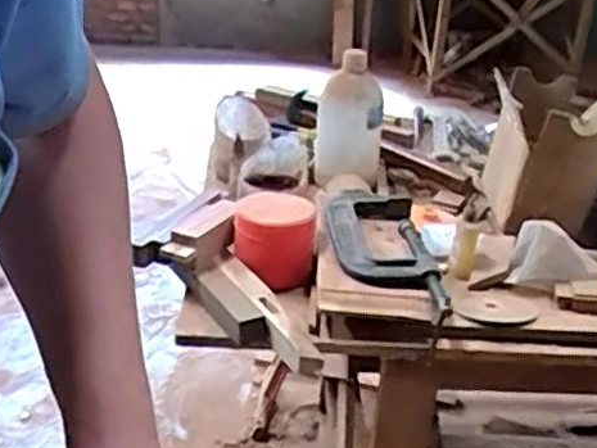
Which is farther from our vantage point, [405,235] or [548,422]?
[548,422]

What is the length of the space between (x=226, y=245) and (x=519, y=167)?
397mm

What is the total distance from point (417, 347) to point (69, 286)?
0.505 metres

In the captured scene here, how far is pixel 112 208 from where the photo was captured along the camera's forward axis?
434 mm

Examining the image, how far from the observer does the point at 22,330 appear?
1928 millimetres

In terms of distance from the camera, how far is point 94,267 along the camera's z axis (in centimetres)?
41.0

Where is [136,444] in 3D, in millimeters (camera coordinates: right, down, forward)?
(-80, 110, 391)

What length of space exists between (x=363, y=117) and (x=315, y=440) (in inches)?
32.12

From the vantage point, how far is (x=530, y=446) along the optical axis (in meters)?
1.459

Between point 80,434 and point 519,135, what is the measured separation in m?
0.786

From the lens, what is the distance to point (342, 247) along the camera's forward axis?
2.939ft

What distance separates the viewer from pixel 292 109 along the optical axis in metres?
1.286

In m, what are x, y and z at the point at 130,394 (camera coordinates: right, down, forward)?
(-0.083, 0.085, 0.391)

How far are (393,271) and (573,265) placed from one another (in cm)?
23.6

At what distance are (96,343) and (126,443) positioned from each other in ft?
0.168

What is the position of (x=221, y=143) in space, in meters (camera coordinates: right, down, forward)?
(-0.114, -0.120, 1.166)

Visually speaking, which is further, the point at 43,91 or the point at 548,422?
the point at 548,422

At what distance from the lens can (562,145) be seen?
96.3cm

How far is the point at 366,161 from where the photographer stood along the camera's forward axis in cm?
117.8

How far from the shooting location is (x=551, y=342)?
83.4 cm

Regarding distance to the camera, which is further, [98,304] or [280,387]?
[280,387]

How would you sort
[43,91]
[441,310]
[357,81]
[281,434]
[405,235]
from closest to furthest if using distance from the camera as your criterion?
[43,91] < [441,310] < [405,235] < [357,81] < [281,434]

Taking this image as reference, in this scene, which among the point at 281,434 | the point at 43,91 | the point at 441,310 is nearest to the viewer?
the point at 43,91
